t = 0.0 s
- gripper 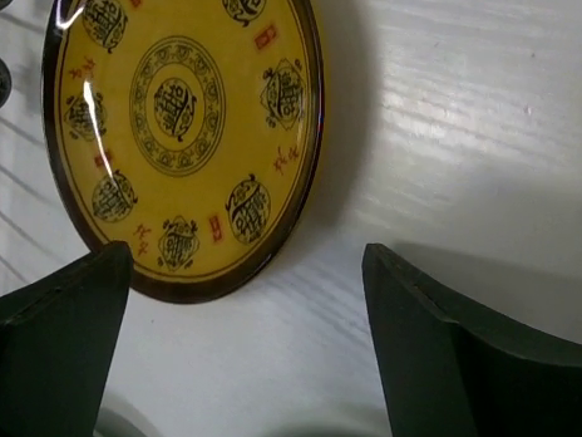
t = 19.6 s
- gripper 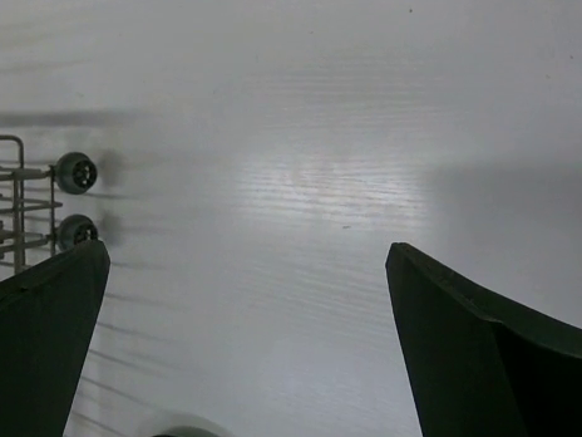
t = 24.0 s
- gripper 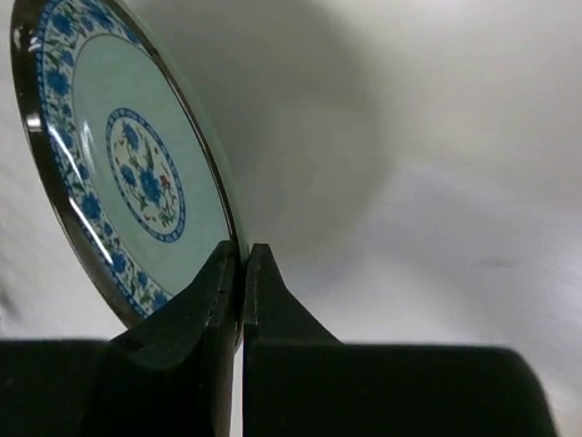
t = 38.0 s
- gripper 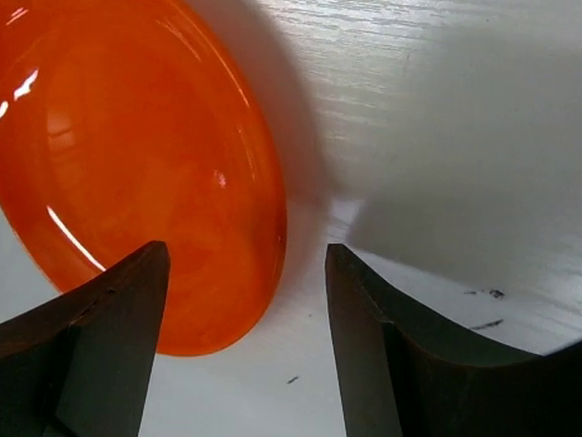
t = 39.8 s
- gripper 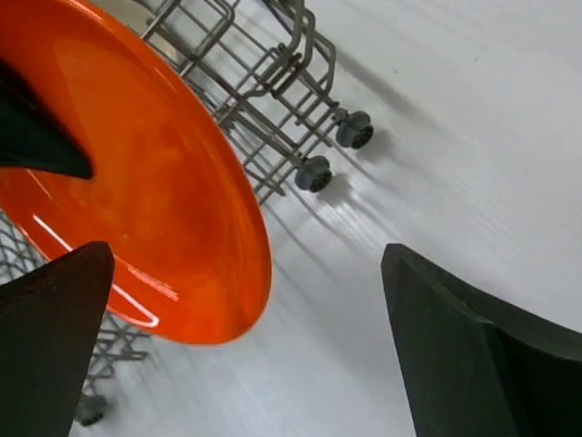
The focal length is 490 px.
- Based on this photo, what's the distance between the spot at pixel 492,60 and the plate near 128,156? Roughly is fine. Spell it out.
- Thirty-six centimetres
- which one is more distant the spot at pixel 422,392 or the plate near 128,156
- The plate near 128,156
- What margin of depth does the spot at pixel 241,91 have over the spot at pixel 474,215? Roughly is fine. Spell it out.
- Thirteen centimetres
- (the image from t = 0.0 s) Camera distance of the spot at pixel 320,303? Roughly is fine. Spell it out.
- Seventeen centimetres
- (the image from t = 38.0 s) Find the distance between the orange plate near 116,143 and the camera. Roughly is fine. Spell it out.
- Eighteen centimetres
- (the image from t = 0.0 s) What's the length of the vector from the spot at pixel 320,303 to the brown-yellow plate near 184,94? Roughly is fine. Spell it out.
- Nine centimetres
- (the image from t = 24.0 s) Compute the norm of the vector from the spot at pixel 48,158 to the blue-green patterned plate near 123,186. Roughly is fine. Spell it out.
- Four centimetres
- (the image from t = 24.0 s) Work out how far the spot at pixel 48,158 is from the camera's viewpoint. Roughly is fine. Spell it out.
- Twenty-one centimetres
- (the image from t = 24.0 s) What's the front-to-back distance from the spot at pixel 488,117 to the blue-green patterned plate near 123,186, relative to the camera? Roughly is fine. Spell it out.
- Five centimetres
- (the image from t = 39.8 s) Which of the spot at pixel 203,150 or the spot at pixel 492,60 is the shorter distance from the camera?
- The spot at pixel 203,150
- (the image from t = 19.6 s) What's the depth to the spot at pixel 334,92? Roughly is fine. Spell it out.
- Thirty-one centimetres
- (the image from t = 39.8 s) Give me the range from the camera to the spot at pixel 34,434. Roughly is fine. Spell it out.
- Ten centimetres
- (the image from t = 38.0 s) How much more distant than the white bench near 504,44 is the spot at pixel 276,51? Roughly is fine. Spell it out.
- Three centimetres
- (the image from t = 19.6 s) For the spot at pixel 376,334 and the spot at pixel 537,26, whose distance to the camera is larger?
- The spot at pixel 376,334
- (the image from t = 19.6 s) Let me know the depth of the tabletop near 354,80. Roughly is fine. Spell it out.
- Thirty centimetres
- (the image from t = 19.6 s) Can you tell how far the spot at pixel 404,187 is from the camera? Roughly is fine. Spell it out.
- Thirty centimetres
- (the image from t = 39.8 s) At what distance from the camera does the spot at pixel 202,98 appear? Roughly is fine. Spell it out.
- Fifty-five centimetres
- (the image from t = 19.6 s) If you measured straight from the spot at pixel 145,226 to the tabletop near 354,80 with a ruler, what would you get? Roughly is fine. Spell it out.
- Twenty-one centimetres
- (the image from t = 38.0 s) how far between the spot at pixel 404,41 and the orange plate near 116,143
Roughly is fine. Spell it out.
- Eleven centimetres
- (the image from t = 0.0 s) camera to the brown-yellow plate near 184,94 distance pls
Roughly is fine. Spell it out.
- Eighteen centimetres
